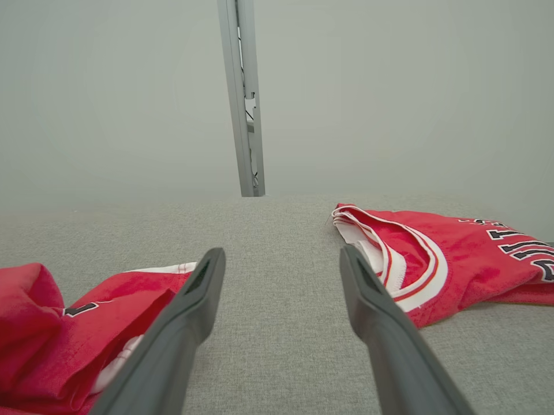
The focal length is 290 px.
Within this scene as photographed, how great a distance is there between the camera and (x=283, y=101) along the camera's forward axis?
0.656 metres

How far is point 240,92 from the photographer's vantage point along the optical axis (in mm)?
644

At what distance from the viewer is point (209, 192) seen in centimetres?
76.1

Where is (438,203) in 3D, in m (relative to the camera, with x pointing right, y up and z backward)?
(0.249, 0.005, -0.436)

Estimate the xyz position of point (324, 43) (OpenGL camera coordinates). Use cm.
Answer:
(10.0, 34.7, -59.6)

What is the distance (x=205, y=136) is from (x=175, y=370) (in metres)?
0.678

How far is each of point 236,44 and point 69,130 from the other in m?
0.464

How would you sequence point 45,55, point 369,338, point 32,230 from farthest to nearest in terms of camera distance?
point 45,55 > point 32,230 > point 369,338

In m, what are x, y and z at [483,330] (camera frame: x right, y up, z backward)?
(0.161, -0.096, -0.217)

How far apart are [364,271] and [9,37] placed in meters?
0.878

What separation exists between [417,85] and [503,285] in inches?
21.03

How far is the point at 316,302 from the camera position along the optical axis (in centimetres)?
24.7

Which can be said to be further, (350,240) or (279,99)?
(279,99)

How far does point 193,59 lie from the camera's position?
0.613m

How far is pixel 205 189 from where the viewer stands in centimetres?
75.8

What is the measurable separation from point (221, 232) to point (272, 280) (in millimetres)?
115

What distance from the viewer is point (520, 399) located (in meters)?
0.171

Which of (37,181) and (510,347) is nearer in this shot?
(510,347)

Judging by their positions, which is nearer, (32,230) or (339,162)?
(32,230)

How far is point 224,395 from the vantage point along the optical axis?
0.609ft

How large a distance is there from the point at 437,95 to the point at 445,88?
2.1cm

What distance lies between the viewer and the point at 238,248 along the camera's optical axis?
12.79 inches

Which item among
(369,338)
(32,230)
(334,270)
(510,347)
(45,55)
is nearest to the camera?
(369,338)
